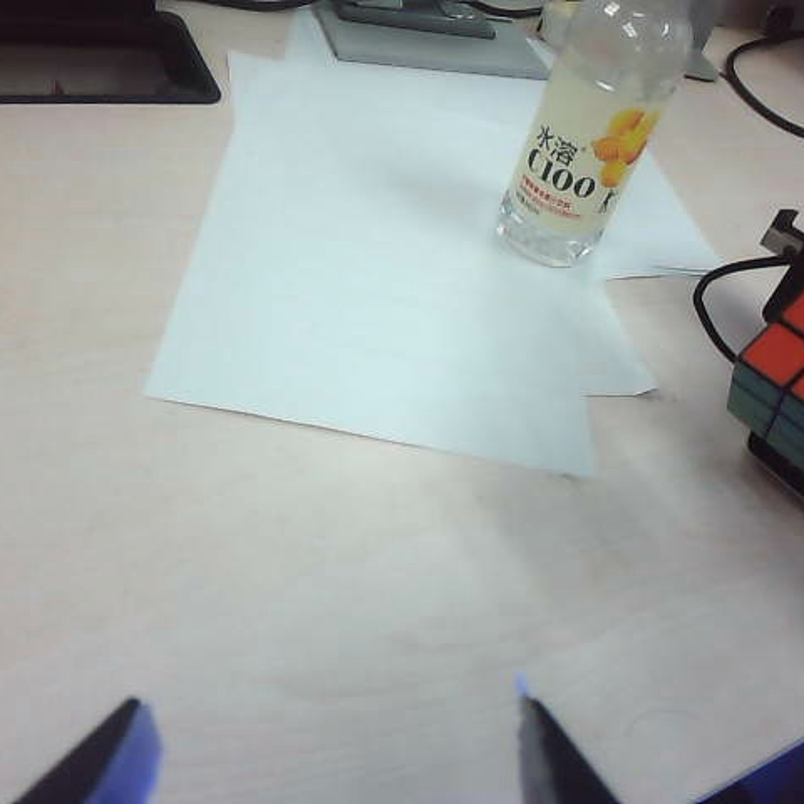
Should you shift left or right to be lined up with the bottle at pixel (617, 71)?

Right.

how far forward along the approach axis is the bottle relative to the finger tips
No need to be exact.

345 mm.

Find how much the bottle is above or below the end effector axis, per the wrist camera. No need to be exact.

Up by 40 mm.

